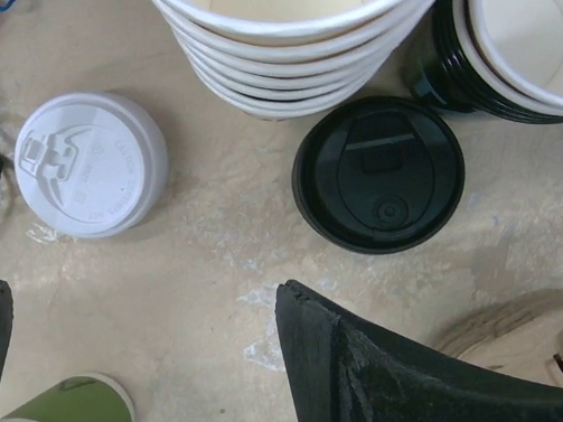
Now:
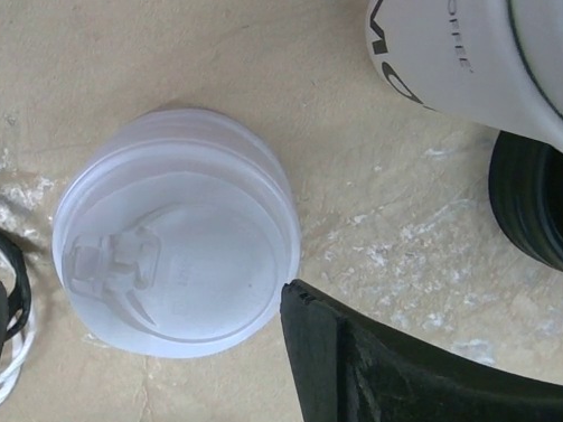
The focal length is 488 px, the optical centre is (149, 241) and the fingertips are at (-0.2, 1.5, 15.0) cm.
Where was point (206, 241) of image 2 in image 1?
[102, 155]
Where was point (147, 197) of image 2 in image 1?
[73, 116]
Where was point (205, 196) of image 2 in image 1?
[106, 124]
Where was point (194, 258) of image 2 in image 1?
[94, 164]
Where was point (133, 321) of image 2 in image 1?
[51, 200]
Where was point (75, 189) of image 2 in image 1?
[37, 112]
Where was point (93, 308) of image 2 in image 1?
[30, 182]
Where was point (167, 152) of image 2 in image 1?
[88, 98]
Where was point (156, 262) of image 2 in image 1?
[72, 162]
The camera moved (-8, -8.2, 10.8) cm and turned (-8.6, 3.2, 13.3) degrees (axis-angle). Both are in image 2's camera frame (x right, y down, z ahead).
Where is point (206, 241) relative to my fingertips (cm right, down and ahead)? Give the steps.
Match in image 1: (102, 155)
Lens distortion: small
Without the rotation = (102, 155) rotated by (8.6, -3.2, -13.3) degrees = (44, 94)
Parallax in x = 44 - 206 = -162 px
Pixels from centre = 44 - 149 = -105 px
Depth = (focal length * move right - pixels from centre * move ahead) / parallax = (488 * (-8) - (-105) * 10.8) / (-162) = (-3904 - (-1134)) / (-162) = -2770 / (-162) = 17.1 cm
Right of the camera = (x - centre x) * depth / focal length = (206 - 149) * 17.1 / 488 = 2.0 cm
Down from the camera = (y - centre y) * depth / focal length = (241 - 241) * 17.1 / 488 = 0.0 cm
Offset = (right, down, depth) - fingertips = (2.0, 0.0, 17.1) - (-0.2, 1.5, 15.0) = (2.2, -1.5, 2.1) cm
Between the fingers? no
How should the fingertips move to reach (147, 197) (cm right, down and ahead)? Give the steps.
Match in image 1: (73, 116)
Lens distortion: small
Without the rotation = (73, 116) rotated by (8.6, -3.2, -13.3) degrees = (3, 59)
Parallax in x = 3 - 147 = -144 px
Pixels from centre = 3 - 149 = -146 px
Depth = (focal length * move right - pixels from centre * move ahead) / parallax = (488 * (-8) - (-146) * 10.8) / (-144) = (-3904 - (-1576.8)) / (-144) = -2327.2 / (-144) = 16.2 cm
Right of the camera = (x - centre x) * depth / focal length = (147 - 149) * 16.2 / 488 = -0.1 cm
Down from the camera = (y - centre y) * depth / focal length = (197 - 241) * 16.2 / 488 = -1.5 cm
Offset = (right, down, depth) - fingertips = (-0.1, -1.5, 16.2) - (-0.2, 1.5, 15.0) = (0.1, -3.0, 1.2) cm
Between the fingers? no
